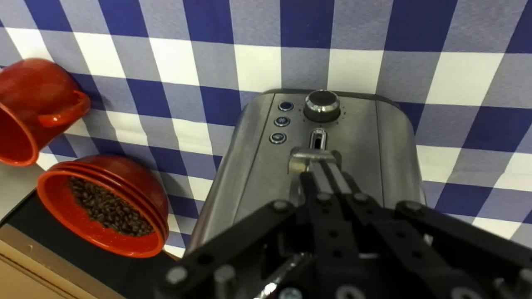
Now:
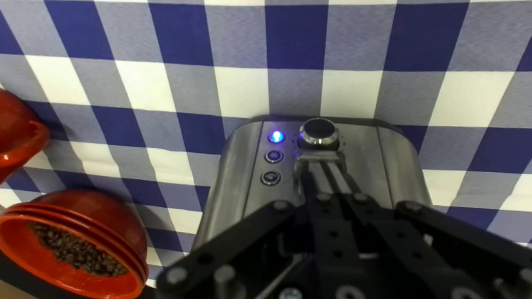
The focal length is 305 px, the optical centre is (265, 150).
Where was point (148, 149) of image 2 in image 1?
[173, 120]
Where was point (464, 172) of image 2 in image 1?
[459, 150]
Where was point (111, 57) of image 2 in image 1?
[146, 35]
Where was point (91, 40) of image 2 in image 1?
[130, 20]
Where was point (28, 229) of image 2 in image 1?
[67, 188]
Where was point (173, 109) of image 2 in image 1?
[196, 82]
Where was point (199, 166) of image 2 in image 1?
[217, 137]
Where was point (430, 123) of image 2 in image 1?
[427, 100]
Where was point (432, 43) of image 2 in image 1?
[427, 26]
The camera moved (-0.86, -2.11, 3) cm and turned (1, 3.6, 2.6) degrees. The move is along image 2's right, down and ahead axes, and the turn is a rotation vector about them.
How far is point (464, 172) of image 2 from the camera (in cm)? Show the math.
In image 1: (459, 150)
Lens distortion: small
Without the rotation = (459, 150) rotated by (-1, -3.6, -2.6) degrees = (433, 147)
Parallax in x = 433 − 464 = -31 px
Pixels from centre = 433 − 265 = 168 px
Depth = (focal length × move right − pixels from centre × move ahead) ÷ parallax = (305 × (-0.86) − 168 × 3) ÷ (-31) = (-262.3 − 504) ÷ (-31) = -766.3 ÷ (-31) = 24.7 cm
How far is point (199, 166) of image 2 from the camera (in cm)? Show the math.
In image 1: (217, 137)
Lens distortion: small
Without the rotation = (217, 137) rotated by (-1, -3.6, -2.6) degrees = (197, 145)
Parallax in y = 145 − 166 = -21 px
Pixels from centre = 145 − 150 = -5 px
Depth = (focal length × move down − pixels from centre × move ahead) ÷ parallax = (305 × (-2.11) − (-5) × 3) ÷ (-21) = (-643.55 − (-15)) ÷ (-21) = -628.55 ÷ (-21) = 29.9 cm
